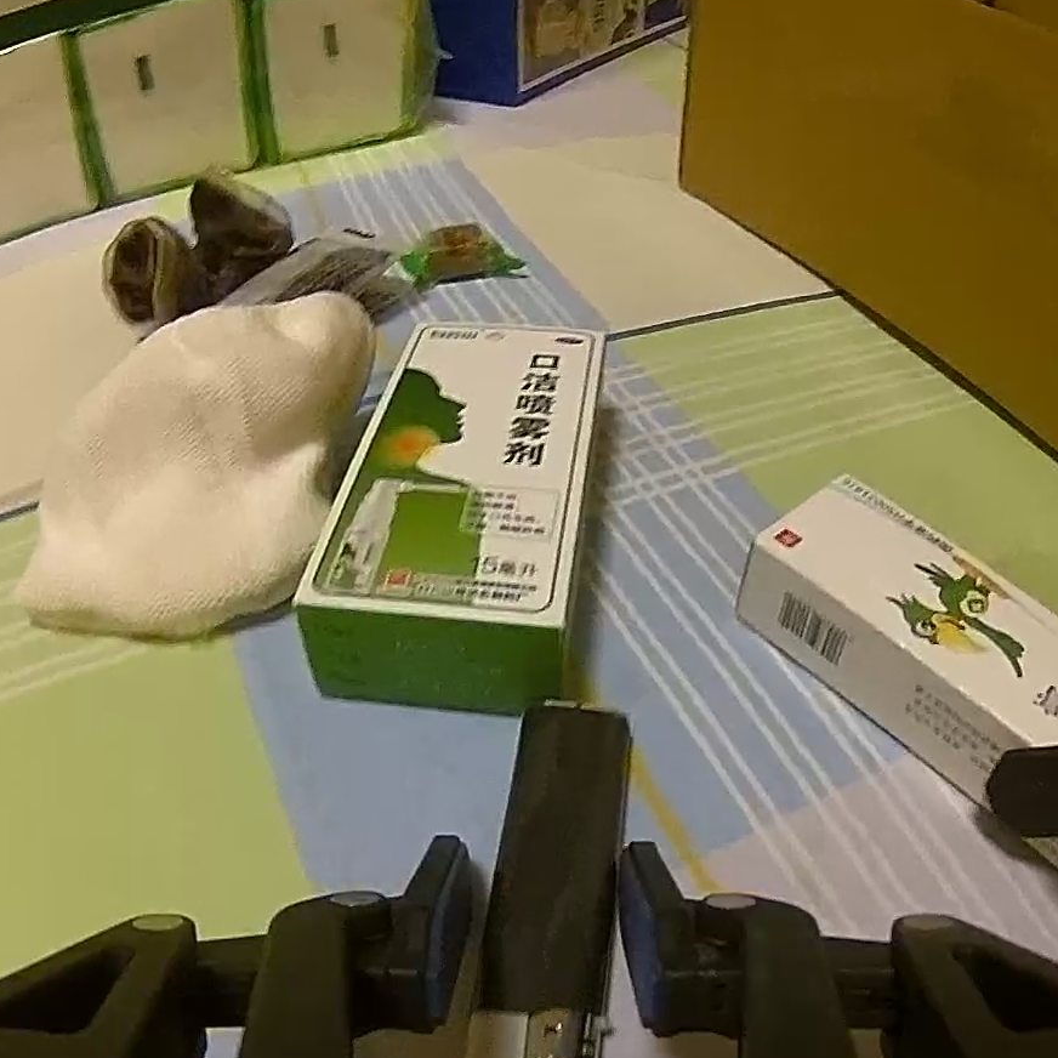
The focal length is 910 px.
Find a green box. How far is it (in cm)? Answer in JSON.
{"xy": [442, 575], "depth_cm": 18.3}
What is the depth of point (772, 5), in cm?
27.2
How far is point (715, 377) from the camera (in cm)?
28.3
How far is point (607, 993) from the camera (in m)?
0.147
